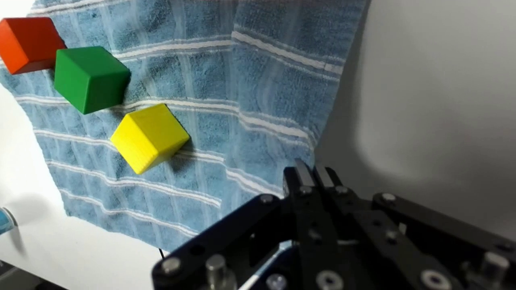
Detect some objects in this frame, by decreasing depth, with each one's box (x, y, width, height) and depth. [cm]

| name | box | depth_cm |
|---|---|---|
| red cube | [0, 17, 66, 58] | 31.3 |
| green cube | [54, 47, 77, 67] | 27.4 |
| yellow cube | [110, 104, 79, 70] | 26.6 |

